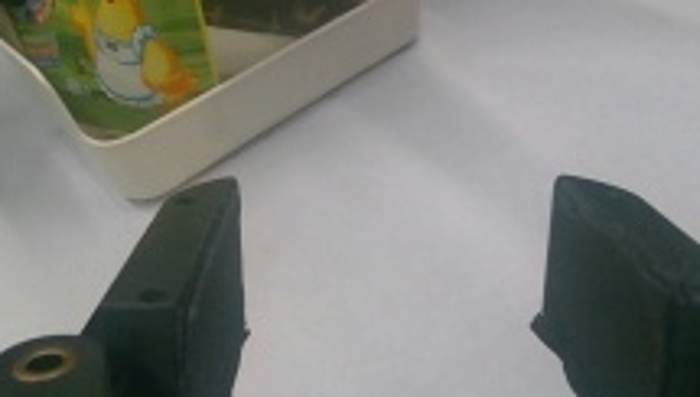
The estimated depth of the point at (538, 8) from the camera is 450 mm.
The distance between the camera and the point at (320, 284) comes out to 322 mm.
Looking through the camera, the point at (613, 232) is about 83 mm away.
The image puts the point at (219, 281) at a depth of 86 mm.
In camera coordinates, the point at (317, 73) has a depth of 398 mm.
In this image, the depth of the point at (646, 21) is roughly 423 mm.
